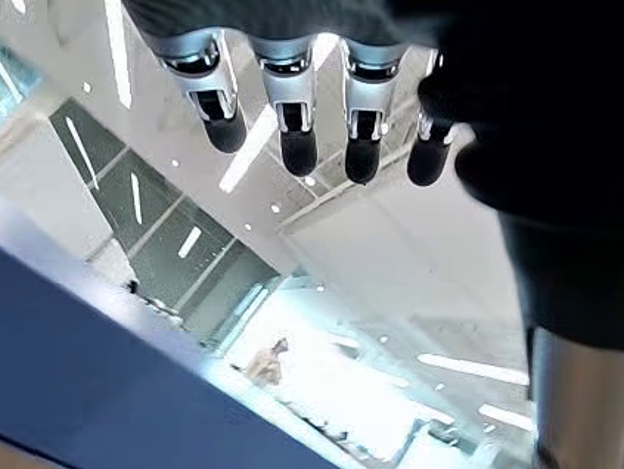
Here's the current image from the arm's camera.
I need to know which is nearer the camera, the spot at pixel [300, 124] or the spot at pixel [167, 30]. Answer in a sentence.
It's the spot at pixel [167, 30].
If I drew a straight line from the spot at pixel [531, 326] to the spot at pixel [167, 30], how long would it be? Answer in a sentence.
It's about 85 mm.
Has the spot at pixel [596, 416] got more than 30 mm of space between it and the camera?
Yep.
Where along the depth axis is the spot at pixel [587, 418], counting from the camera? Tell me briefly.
About 72 mm.
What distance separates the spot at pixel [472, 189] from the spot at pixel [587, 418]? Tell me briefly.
Looks like 42 mm.
